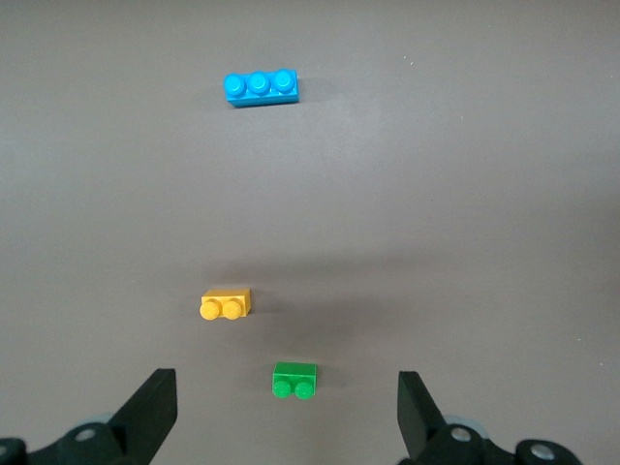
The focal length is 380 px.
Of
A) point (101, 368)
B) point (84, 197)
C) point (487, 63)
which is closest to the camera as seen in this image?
point (487, 63)

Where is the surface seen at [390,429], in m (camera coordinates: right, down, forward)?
(0.124, 0.308, 0.595)

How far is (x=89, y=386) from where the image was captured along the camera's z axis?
0.596m

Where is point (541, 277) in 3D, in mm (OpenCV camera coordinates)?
(340, 61, 556)

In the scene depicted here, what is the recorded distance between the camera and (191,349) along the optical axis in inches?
22.96

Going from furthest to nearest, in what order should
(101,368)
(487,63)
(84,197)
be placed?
(101,368) → (84,197) → (487,63)

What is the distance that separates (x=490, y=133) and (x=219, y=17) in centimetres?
41.1

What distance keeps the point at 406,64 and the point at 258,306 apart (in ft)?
1.342

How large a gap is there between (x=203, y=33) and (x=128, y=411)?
1.742 feet

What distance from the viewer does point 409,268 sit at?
558mm

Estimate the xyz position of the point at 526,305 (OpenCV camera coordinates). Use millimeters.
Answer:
(322, 104, 562)

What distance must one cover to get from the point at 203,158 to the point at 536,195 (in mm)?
483

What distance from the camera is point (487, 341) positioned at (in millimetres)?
571

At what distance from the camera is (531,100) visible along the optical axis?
0.521m

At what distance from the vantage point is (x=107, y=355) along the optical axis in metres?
0.587

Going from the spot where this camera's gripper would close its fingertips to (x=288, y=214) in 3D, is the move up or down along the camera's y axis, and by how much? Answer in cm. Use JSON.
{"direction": "up", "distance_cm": 9.5}

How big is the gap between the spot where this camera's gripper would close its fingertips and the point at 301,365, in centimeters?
43.4

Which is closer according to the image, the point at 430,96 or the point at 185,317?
the point at 430,96

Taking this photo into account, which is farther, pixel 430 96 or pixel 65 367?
pixel 65 367

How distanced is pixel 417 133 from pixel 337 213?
6.29 inches

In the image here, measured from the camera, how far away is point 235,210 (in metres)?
0.551

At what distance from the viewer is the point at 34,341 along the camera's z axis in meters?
0.587

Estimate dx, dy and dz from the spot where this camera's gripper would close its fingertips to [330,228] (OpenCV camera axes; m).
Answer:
(0.036, -0.075, 0.387)

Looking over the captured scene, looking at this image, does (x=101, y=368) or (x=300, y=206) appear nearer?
(x=300, y=206)

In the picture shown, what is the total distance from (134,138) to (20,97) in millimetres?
170

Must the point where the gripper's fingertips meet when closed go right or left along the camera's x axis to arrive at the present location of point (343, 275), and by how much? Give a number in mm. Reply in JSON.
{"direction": "right", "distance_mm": 56}

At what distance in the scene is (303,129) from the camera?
533mm
